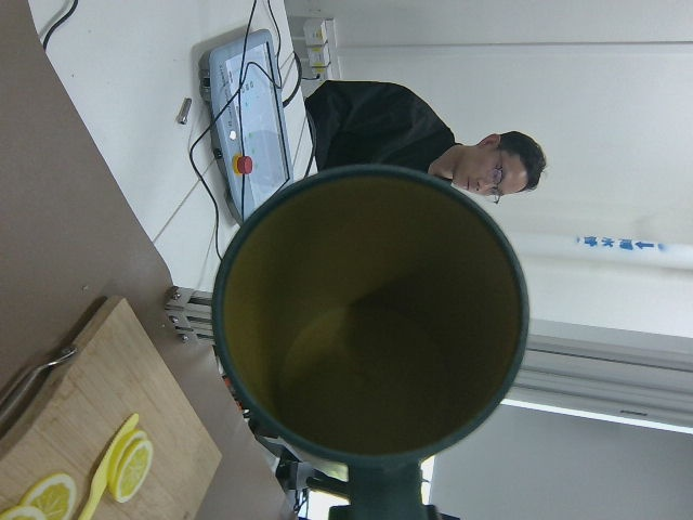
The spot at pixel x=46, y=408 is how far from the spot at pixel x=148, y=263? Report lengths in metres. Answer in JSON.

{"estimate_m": 0.167}

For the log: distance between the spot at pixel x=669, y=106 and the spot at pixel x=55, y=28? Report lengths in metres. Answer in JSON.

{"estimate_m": 2.469}

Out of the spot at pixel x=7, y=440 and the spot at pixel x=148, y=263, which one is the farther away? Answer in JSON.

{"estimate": "spot at pixel x=148, y=263"}

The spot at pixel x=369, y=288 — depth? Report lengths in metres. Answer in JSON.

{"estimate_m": 0.180}

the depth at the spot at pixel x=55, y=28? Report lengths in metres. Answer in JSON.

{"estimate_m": 0.499}

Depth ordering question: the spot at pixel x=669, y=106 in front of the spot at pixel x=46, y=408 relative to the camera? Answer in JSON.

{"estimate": false}

